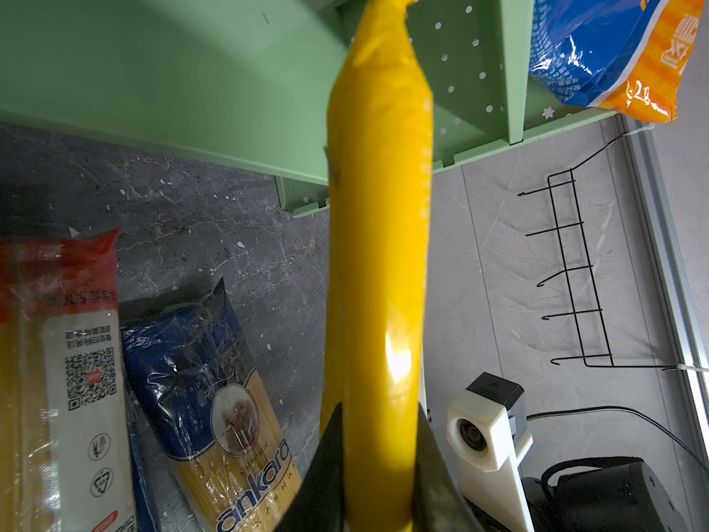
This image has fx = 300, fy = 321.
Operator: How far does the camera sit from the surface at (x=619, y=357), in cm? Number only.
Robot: 50.8
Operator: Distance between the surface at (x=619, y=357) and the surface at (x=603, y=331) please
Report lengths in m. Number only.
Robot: 0.048
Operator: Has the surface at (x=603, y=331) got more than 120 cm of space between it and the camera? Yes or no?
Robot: No
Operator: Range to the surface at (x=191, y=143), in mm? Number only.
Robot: 149
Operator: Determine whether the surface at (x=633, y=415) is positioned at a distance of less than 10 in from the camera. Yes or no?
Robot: No
